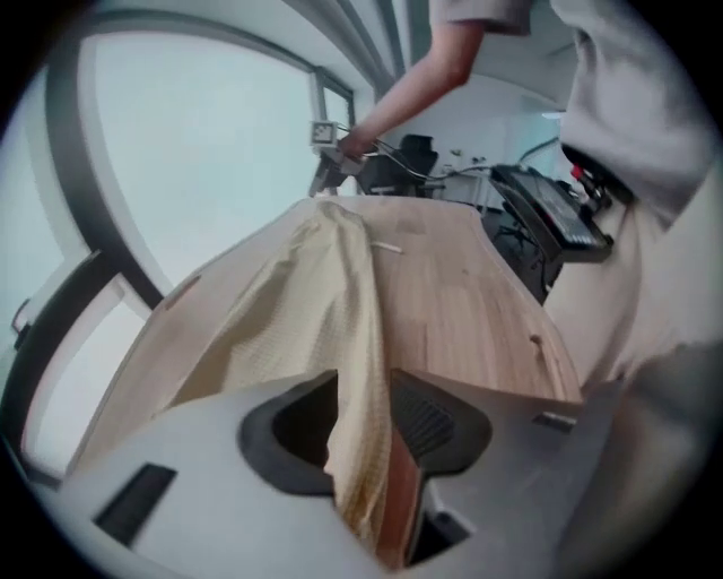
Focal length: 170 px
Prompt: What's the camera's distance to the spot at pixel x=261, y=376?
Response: Approximately 6.2 in

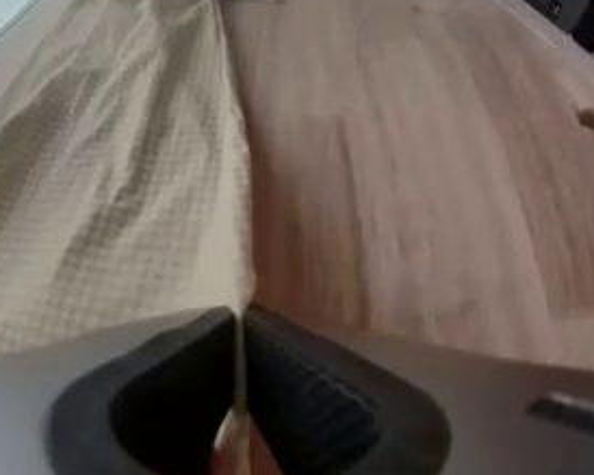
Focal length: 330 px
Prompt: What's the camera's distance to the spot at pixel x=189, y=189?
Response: Approximately 6.4 in

